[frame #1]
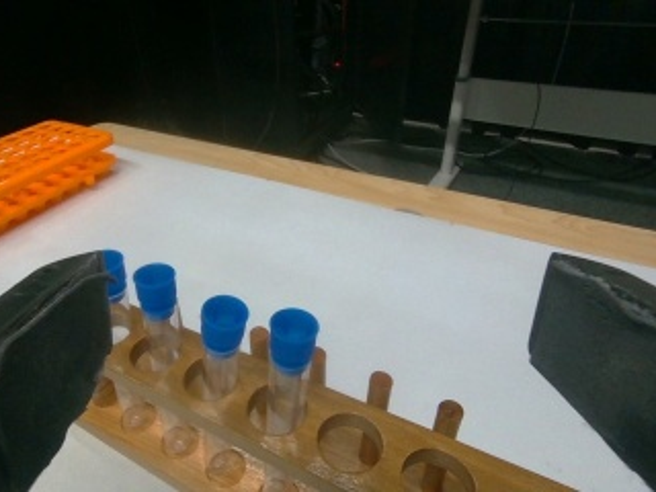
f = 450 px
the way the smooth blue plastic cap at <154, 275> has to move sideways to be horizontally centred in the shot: right.
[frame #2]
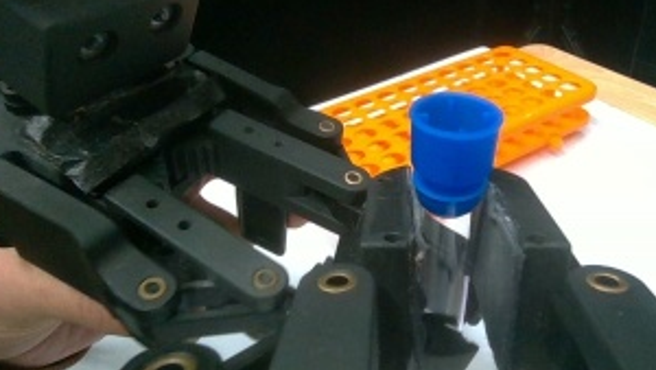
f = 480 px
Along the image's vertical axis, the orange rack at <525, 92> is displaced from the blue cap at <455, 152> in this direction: up.
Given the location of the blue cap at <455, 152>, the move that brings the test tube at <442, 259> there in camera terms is 0.0 centimetres right, 1.8 centimetres up and 1.7 centimetres back.
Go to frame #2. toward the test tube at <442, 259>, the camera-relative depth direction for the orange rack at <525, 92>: closer
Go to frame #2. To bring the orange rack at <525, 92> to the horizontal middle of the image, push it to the left.
